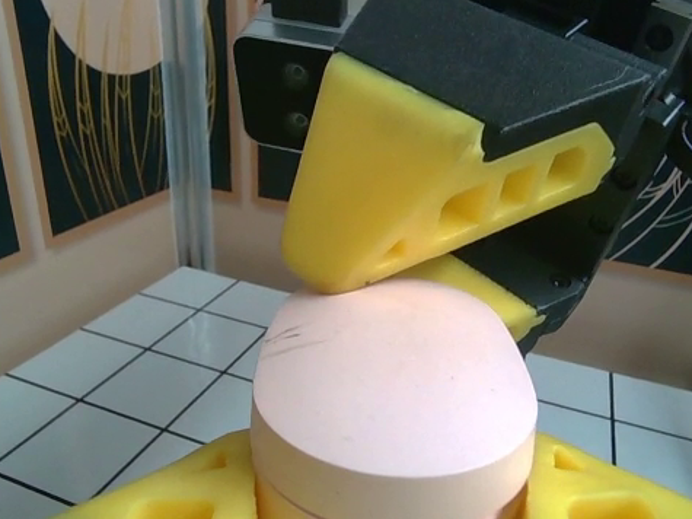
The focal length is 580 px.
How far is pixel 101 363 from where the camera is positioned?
0.63 metres

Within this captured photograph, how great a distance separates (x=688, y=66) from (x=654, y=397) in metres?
0.57

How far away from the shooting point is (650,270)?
0.67m

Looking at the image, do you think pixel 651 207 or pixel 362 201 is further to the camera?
pixel 651 207

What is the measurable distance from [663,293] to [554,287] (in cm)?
61.2

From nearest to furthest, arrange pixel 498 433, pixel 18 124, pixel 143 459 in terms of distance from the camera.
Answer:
pixel 498 433
pixel 143 459
pixel 18 124

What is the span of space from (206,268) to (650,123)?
820 millimetres

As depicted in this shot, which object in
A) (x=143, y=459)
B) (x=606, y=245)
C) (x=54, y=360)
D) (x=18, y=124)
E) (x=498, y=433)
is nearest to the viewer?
(x=498, y=433)

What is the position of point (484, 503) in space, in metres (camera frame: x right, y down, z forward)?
(0.016, 0.029, 0.067)

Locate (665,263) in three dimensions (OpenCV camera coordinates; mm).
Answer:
(377, 4, 661)

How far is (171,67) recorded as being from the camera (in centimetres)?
77.3

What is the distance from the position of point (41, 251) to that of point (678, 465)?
68.8cm

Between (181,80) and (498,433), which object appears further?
(181,80)

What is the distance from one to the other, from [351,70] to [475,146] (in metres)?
0.03

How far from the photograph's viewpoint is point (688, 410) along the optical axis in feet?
1.97

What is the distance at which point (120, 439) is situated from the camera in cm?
52.9

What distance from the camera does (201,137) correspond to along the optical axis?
0.81 metres

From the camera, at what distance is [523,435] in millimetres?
70

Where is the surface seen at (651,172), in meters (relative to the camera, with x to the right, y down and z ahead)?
(0.075, -0.021, 0.137)

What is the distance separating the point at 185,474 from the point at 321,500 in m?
0.02

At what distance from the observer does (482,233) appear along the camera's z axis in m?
0.11

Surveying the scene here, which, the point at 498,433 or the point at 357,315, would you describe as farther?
the point at 357,315

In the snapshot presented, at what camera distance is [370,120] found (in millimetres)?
96
